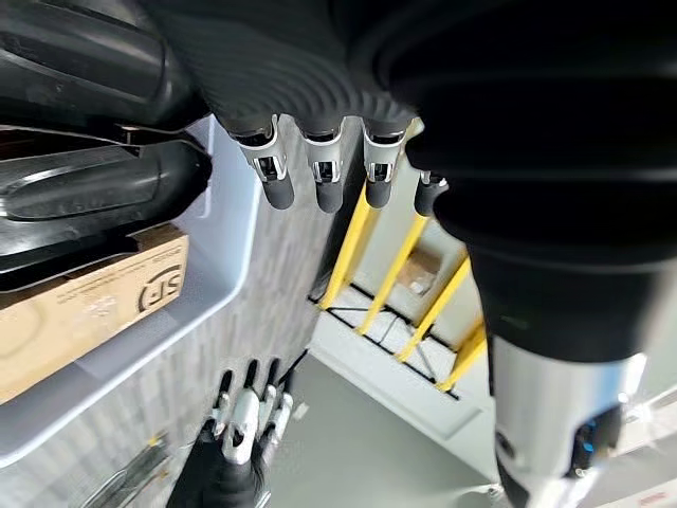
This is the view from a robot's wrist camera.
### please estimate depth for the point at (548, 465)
66 mm

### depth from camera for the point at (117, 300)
465 mm

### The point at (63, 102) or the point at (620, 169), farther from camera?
the point at (63, 102)

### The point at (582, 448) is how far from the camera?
63 mm

